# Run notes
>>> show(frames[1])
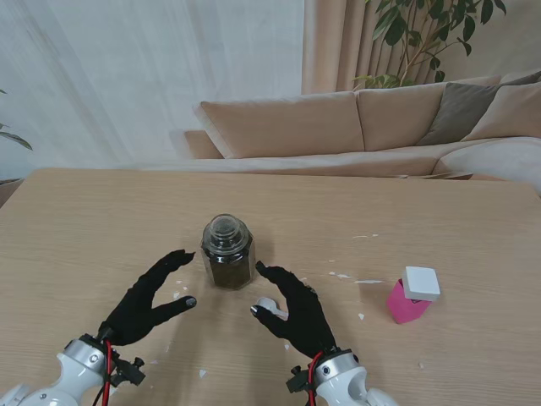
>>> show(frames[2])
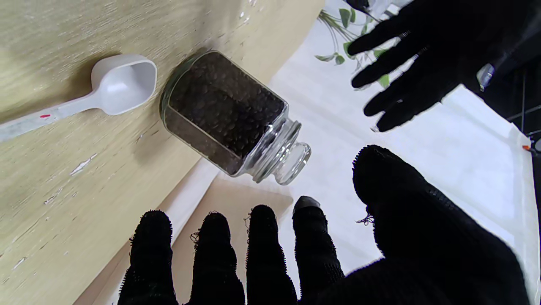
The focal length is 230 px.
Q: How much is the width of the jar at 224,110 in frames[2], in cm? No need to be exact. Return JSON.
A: {"result_cm": 11}
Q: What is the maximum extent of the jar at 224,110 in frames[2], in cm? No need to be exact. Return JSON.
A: {"result_cm": 18}
